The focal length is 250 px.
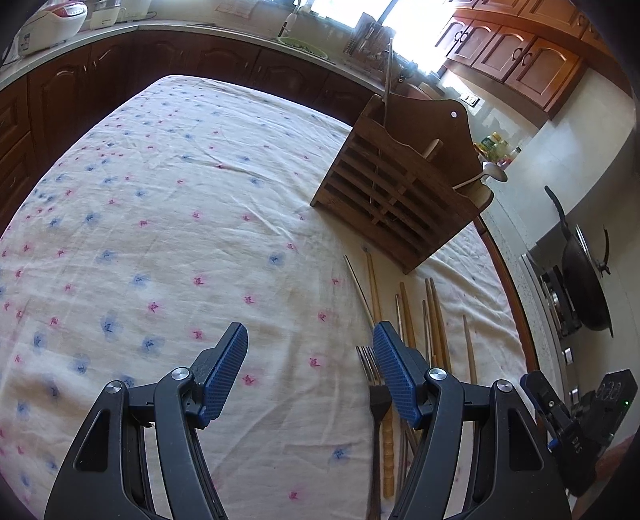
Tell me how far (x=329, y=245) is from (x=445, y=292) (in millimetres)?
178

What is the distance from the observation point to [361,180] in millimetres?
230

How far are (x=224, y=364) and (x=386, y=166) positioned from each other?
0.675 feet

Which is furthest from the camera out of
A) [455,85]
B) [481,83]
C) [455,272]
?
[455,85]

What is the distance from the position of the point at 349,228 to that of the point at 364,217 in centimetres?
2.5

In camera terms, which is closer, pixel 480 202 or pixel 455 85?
pixel 480 202

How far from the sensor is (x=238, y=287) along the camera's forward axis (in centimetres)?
17.6

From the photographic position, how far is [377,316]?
0.217 m

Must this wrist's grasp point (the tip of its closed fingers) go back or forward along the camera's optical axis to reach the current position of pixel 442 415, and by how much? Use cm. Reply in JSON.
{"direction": "back", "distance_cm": 7.7}

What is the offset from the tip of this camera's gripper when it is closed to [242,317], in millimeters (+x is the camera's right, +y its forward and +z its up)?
(-45, 34, -3)

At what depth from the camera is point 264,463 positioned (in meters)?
0.113

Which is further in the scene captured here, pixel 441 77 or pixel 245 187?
pixel 441 77

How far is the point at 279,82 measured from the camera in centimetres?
96.8

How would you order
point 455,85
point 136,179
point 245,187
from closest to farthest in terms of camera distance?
point 136,179 < point 245,187 < point 455,85

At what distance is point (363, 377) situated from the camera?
0.178 metres

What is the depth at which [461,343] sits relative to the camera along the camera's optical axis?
0.831ft

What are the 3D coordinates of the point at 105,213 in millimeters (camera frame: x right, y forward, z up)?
(-170, 152, 42)

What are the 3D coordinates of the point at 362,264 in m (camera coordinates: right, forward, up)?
(0.055, 0.249, -0.001)

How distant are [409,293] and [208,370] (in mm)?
233

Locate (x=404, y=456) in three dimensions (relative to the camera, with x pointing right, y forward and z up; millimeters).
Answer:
(80, 146, -160)

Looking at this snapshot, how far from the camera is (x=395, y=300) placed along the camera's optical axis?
24.2cm

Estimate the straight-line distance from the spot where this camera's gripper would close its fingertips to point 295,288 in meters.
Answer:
0.069

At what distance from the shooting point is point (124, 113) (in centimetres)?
22.6

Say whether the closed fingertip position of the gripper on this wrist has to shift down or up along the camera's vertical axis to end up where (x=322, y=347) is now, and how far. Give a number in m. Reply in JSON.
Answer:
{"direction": "down", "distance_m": 0.029}

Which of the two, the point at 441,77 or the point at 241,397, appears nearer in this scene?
the point at 241,397

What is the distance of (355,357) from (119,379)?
171 millimetres

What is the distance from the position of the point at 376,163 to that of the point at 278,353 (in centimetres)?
18.2
